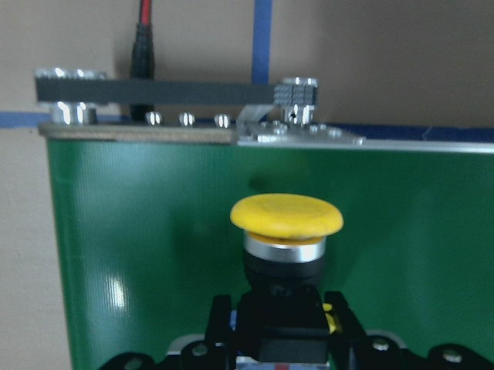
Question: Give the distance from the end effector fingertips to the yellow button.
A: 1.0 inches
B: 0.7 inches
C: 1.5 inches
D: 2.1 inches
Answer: D: 2.1 inches

